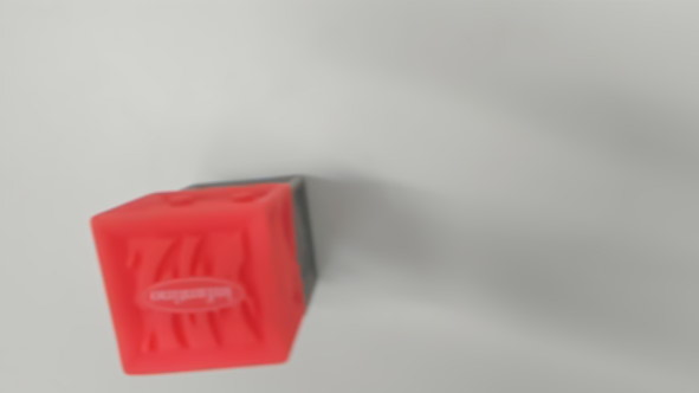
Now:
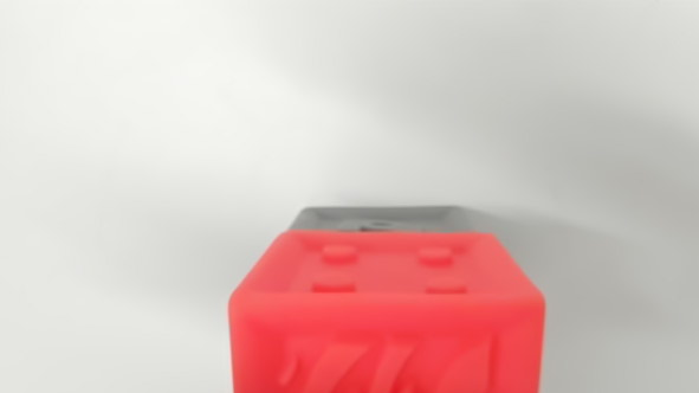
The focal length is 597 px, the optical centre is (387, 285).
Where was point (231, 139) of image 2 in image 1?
[133, 141]
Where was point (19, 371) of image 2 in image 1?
[5, 326]
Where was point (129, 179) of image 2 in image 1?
[66, 177]
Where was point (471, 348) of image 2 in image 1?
[231, 235]
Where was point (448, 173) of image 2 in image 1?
[290, 150]
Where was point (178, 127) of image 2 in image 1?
[95, 136]
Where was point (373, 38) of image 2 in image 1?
[222, 61]
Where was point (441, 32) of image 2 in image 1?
[269, 52]
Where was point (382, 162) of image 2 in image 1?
[242, 147]
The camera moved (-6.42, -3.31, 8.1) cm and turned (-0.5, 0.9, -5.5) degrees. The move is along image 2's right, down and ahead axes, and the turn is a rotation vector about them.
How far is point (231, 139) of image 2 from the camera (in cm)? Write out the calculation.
In image 1: (133, 141)
Lens distortion: small
Corrected for the turn = (133, 141) rotated by (0.5, -0.9, 5.5) degrees = (137, 110)
Parallax in x = 137 - 231 = -94 px
Pixels from centre = 137 - 387 = -250 px
Depth = (focal length * move right - pixels from centre * move ahead) / parallax = (597 * (-6.42) - (-250) * 8.1) / (-94) = (-3832.74 - (-2025)) / (-94) = -1807.74 / (-94) = 19.2 cm
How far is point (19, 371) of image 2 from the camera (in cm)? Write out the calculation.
In image 1: (5, 326)
Lens distortion: small
Corrected for the turn = (5, 326) rotated by (0.5, -0.9, 5.5) degrees = (-10, 284)
Parallax in y = 284 - 371 = -87 px
Pixels from centre = 284 - 285 = -1 px
Depth = (focal length * move down - pixels from centre * move ahead) / parallax = (597 * (-3.31) - (-1) * 8.1) / (-87) = (-1976.07 - (-8.1)) / (-87) = -1967.97 / (-87) = 22.6 cm
